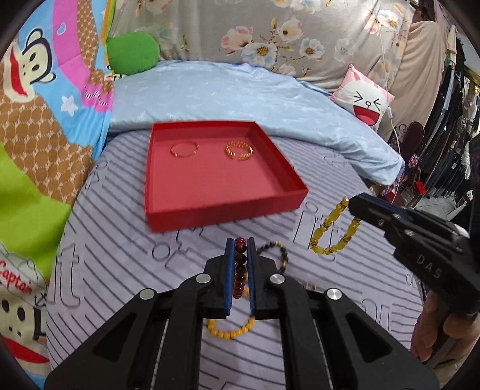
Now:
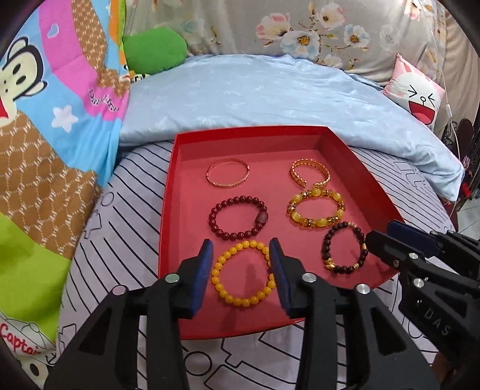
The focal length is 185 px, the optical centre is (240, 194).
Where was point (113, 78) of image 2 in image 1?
[101, 77]
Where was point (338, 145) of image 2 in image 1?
[260, 134]
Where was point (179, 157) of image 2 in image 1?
[154, 139]
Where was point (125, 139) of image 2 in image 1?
[113, 126]
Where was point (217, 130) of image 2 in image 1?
[179, 122]
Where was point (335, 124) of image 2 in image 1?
[265, 120]
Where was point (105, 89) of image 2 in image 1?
[95, 86]
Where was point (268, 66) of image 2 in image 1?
[226, 74]
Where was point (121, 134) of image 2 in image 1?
[111, 122]
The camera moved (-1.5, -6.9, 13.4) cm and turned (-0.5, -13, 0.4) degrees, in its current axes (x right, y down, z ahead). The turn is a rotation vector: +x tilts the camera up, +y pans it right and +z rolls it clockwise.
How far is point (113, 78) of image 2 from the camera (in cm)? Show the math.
Same point in image 1: (101, 77)
Lens distortion: too large to triangulate
Depth by eye ≈ 35.1 cm
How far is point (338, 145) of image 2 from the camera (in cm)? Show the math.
Same point in image 1: (260, 134)
Lens distortion: too large to triangulate
Depth by eye ≈ 24.5 cm
